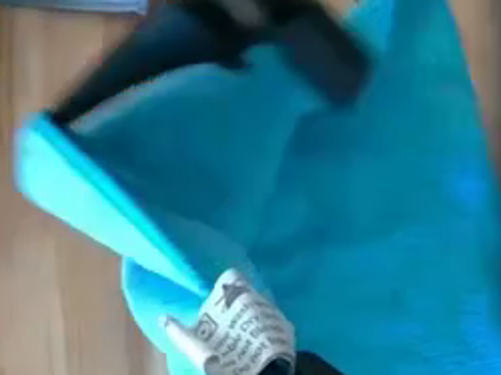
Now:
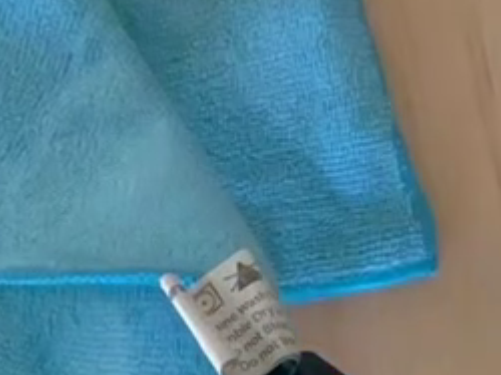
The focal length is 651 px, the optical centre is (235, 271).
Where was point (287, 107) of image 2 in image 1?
out of view
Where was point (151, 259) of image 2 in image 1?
out of view
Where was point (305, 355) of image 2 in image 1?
on the gripper
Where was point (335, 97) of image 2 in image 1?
out of view
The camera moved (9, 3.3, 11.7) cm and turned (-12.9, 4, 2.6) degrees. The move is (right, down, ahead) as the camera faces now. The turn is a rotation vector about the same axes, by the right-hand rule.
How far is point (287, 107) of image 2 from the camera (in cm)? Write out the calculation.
Match in image 1: out of view, so can't triangulate
Depth by eye ≈ 19.9 cm
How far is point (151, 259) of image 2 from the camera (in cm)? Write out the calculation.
Match in image 1: out of view, so can't triangulate
Depth by eye ≈ 18.2 cm
